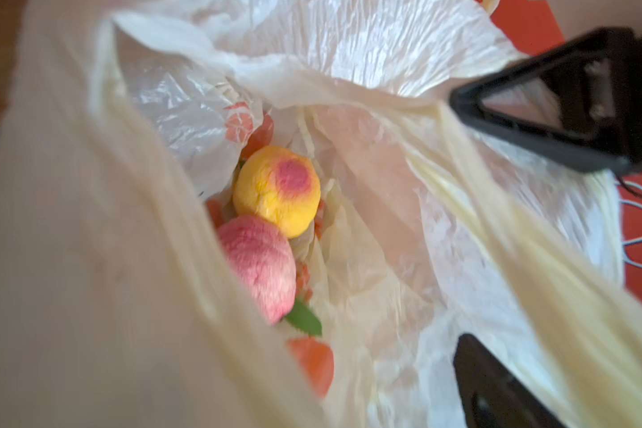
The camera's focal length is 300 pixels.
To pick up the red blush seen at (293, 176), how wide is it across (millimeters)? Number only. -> 26
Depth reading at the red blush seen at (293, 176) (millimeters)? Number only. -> 218
